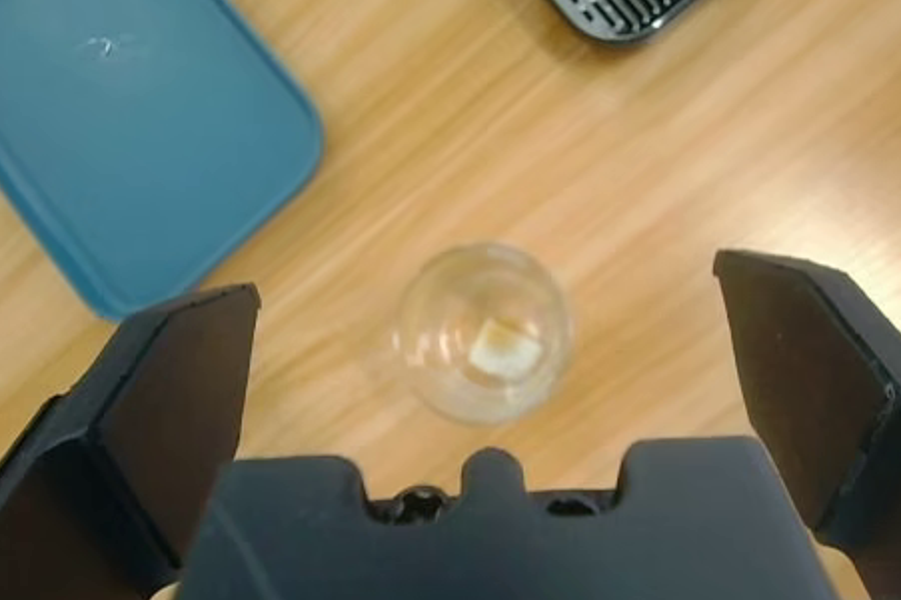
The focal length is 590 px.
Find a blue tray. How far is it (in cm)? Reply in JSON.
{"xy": [142, 133], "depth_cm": 33.1}
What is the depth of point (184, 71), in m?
0.328
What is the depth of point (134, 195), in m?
0.332
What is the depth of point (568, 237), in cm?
30.6
